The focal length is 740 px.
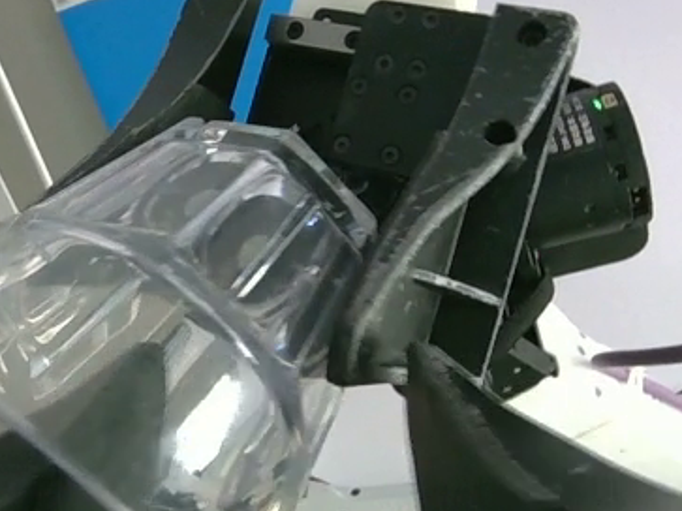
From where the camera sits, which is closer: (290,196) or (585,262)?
(290,196)

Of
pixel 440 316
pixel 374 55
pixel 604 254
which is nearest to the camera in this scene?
pixel 440 316

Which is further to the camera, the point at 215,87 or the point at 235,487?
the point at 215,87

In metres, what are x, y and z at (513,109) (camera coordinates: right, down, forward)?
(0.042, -0.035, 0.184)

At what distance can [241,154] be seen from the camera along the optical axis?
0.469 feet

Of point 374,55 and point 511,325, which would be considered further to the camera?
point 511,325

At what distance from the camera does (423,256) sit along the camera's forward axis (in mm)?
168

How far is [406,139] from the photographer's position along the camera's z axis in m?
0.211

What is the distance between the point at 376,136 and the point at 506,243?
0.160 feet

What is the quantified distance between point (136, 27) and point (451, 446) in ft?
2.200

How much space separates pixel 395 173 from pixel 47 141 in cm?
49.5

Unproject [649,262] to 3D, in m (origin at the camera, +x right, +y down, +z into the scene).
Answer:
(0.308, 0.007, 0.765)

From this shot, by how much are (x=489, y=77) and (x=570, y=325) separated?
23.6cm

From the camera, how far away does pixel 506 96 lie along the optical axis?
0.610ft

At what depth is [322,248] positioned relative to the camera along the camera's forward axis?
13.9 centimetres

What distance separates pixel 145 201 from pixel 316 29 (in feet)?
0.407

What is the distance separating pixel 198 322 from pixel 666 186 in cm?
71.3

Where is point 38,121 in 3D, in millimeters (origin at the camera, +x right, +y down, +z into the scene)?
(-260, -116, 611)

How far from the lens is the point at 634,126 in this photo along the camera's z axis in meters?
0.268

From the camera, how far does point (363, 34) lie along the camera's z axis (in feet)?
0.717

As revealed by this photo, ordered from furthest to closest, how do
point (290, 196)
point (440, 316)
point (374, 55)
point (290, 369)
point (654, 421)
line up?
point (654, 421) > point (374, 55) > point (440, 316) > point (290, 196) > point (290, 369)

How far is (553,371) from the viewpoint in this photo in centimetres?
35.2

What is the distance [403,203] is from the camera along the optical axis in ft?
0.526
